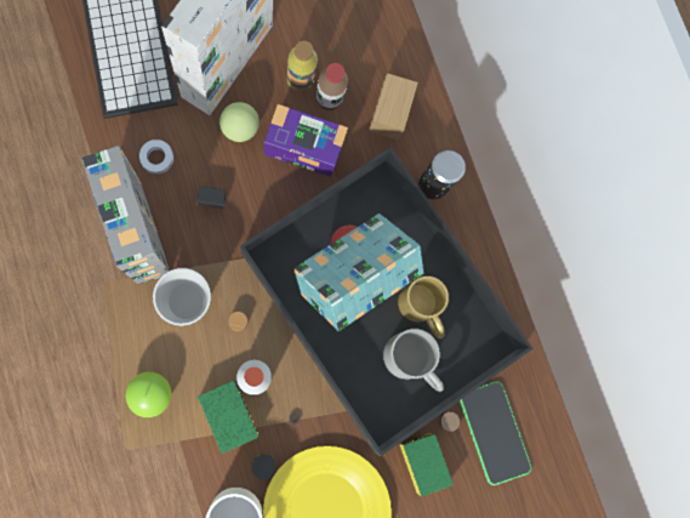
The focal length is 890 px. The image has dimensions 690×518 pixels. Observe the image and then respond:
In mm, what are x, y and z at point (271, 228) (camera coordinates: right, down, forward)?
(-120, -49, 1436)

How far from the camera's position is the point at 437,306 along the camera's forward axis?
4.898 feet

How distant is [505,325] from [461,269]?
118 mm

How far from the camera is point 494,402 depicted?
149.6cm

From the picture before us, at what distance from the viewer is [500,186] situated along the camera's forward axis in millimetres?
1761

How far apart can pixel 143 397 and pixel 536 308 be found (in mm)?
815

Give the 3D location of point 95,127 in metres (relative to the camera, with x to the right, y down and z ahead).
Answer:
(-0.432, -0.227, 1.508)

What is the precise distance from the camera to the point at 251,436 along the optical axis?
4.651 ft

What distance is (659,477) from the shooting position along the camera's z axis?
148.1 cm

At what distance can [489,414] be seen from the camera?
1.49 m

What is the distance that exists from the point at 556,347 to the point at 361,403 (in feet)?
1.56

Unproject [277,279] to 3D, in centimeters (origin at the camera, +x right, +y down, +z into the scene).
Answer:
(-11.5, 3.5, 149.7)

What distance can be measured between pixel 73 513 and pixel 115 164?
1125 mm

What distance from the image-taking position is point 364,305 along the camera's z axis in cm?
136.7

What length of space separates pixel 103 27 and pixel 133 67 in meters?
0.09

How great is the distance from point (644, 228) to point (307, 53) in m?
0.58

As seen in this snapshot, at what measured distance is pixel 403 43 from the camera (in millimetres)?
1581

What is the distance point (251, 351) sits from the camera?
4.845 feet
